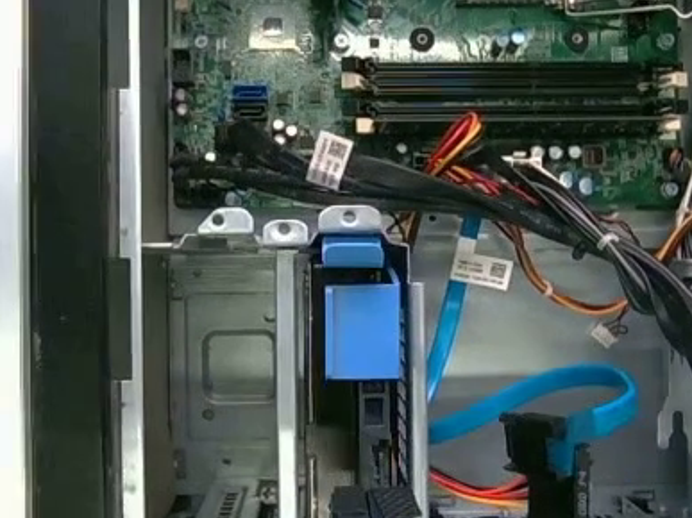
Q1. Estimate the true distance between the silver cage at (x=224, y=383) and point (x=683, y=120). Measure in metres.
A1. 0.260 metres

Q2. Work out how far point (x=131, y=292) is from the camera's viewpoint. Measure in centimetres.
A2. 18.4 centimetres

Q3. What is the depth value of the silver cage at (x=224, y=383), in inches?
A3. 13.7 inches

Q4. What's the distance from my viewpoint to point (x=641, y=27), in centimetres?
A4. 33.9 centimetres

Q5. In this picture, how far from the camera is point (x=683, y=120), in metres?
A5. 0.351 metres

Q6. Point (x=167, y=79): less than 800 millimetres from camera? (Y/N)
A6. Y

